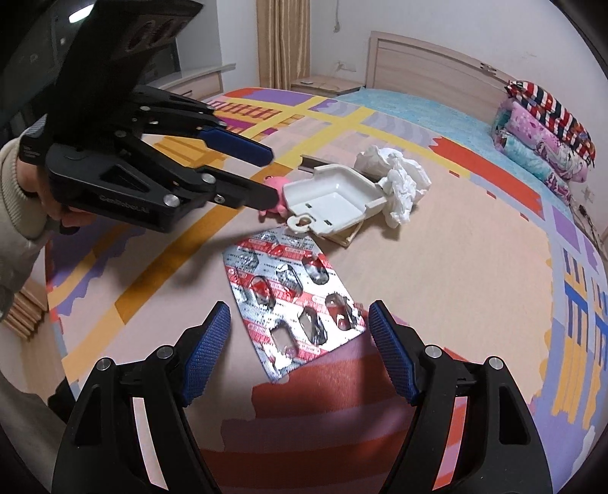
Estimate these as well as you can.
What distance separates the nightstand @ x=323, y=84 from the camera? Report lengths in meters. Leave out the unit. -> 1.516
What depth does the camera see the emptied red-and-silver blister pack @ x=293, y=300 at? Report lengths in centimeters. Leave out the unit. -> 12.7
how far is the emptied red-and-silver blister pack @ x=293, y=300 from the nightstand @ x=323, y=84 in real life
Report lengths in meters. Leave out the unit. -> 1.929
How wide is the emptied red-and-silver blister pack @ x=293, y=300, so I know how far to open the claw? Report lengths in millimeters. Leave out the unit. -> 60
